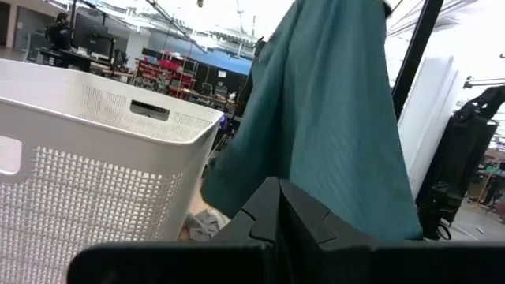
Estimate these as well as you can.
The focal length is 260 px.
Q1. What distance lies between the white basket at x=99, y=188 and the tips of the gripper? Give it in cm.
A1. about 9.9 centimetres

